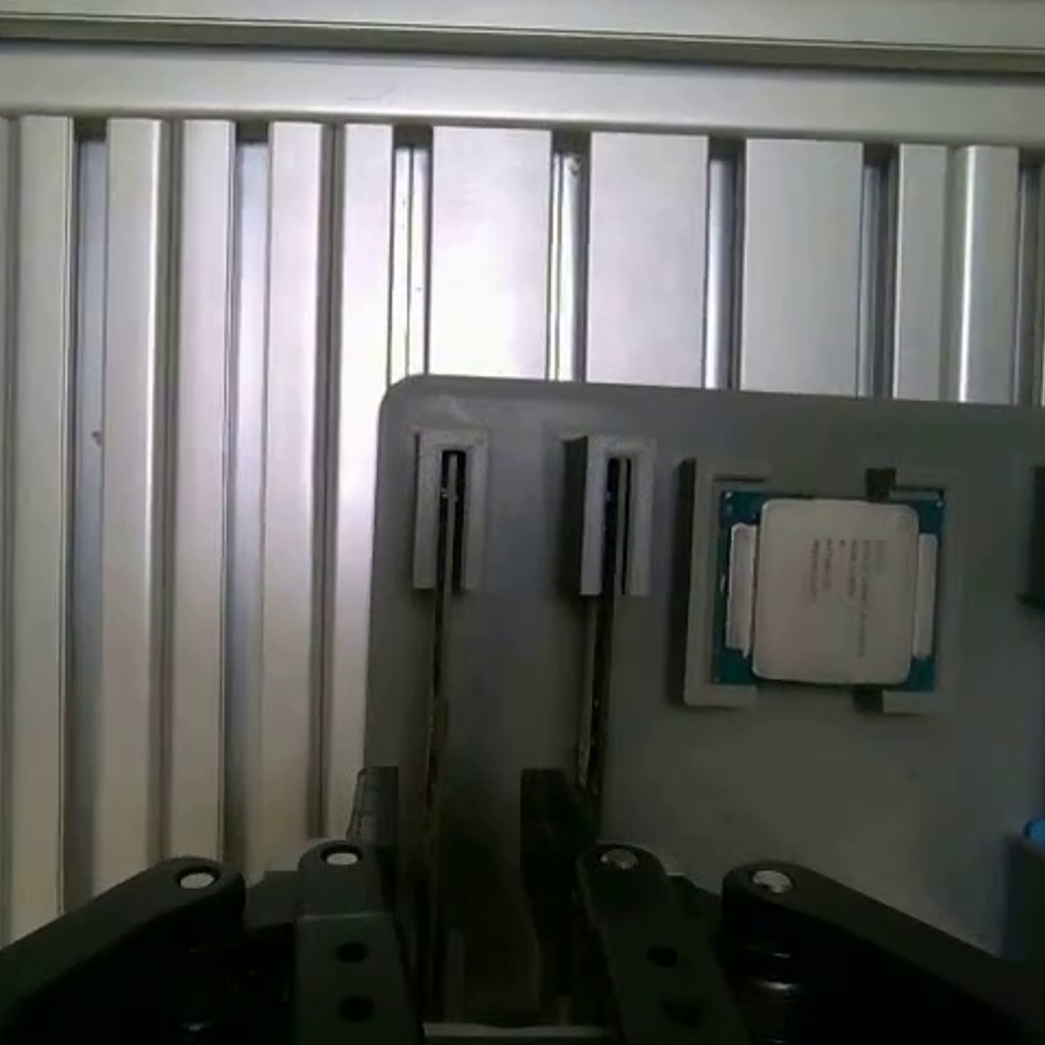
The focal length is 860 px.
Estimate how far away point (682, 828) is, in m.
0.209
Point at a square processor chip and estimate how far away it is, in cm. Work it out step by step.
Position in the image: (826, 586)
Opposite edges: (719, 585), (932, 592)
Size in the image = √((932 − 719)² + (592 − 585)²) = 213 px
Real size ≈ 5.0 cm
Distance from the camera = focal length × real size / size in the image = 860 × 5.0 / 213 = 20.2 cm
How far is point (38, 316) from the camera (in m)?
0.212
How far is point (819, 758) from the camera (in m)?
0.209
